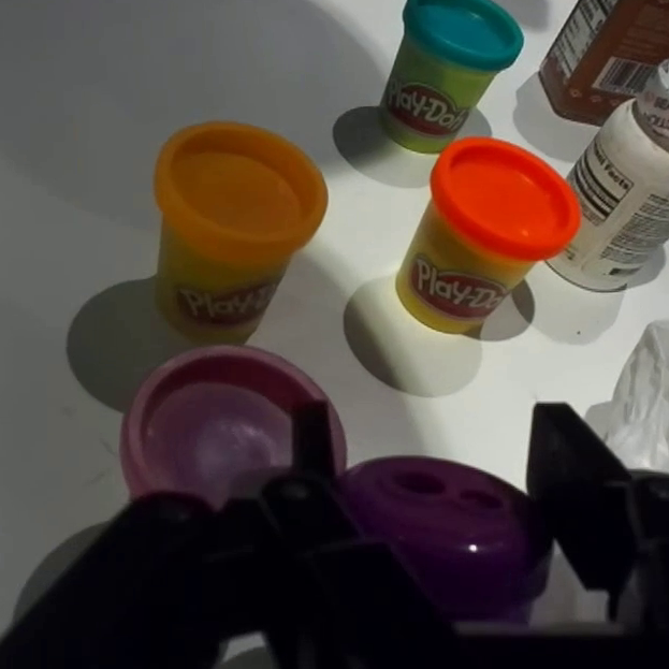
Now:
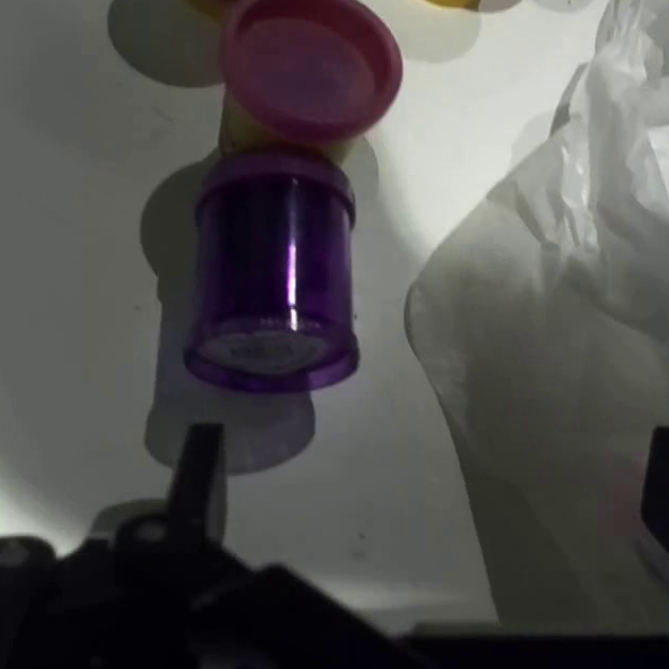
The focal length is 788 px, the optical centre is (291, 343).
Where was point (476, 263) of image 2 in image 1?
hidden
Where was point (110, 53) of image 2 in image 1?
[63, 368]
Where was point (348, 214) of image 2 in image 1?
hidden
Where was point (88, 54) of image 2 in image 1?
[38, 368]
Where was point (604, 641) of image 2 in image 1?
on the gripper
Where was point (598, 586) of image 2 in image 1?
out of view
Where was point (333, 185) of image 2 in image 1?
hidden
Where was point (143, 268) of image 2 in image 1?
hidden
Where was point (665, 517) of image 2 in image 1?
on the gripper
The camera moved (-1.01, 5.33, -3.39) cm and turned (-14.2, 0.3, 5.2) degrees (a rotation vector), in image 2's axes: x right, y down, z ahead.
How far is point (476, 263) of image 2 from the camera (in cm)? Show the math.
Match in image 1: hidden, so can't triangulate
Depth ≈ 25.5 cm
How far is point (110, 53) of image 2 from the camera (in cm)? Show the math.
Match in image 1: (63, 368)
Lens distortion: small
With the camera's turn undone = (63, 368) rotated by (14.2, -0.3, -5.2) degrees = (48, 192)
Parallax in y = 192 - 53 = 139 px
Pixels from centre = 192 - 343 = -151 px
Depth = (focal length × move down - pixels from centre × move ahead) / parallax = (788 × 5.33 - (-151) × (-3.39)) / 139 = (4200.04 - 511.89) / 139 = 3688.15 / 139 = 26.5 cm
